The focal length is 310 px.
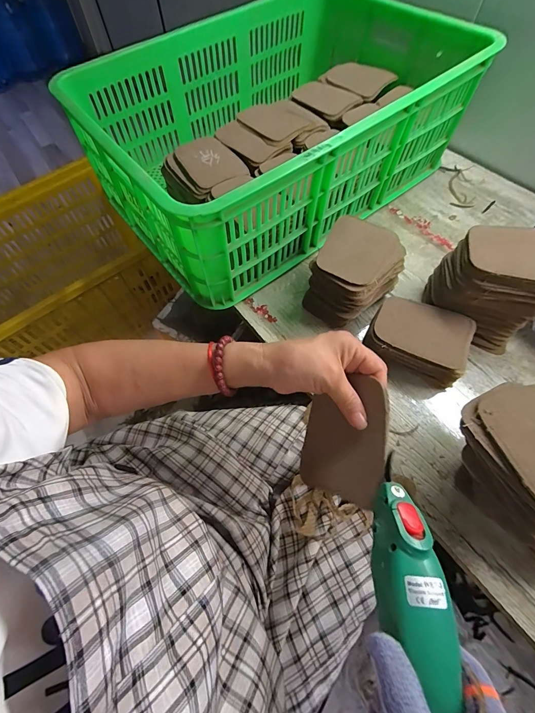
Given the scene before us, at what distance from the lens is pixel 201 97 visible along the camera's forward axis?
644mm

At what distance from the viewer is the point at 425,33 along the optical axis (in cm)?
54.8

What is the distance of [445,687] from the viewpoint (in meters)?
0.19

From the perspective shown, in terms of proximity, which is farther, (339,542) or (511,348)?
(511,348)

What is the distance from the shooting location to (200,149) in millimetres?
516

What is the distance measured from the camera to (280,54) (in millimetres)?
702

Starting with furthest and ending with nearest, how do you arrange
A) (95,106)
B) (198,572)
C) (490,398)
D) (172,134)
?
(172,134) > (95,106) > (490,398) > (198,572)

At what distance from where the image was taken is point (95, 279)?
748 millimetres

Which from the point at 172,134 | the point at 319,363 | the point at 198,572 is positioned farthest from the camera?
the point at 172,134

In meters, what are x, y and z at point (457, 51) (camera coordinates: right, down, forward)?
(0.327, -0.533, 0.555)

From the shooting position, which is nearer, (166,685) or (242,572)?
(166,685)

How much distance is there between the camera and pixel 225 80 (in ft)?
2.16

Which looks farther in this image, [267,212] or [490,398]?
[267,212]

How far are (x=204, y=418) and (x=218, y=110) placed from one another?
2.272ft

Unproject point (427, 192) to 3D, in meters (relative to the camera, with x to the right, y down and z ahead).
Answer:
(0.315, -0.329, 0.638)

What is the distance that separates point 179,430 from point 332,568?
0.25 m

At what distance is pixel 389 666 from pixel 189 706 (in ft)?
0.37

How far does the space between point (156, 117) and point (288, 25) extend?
0.36 m

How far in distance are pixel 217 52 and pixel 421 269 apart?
58.9 centimetres

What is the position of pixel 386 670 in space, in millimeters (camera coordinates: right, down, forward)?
(66, 177, 187)

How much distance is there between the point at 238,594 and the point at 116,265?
750mm

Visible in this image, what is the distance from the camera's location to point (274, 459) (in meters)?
0.42

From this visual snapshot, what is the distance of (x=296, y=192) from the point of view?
42.7 centimetres
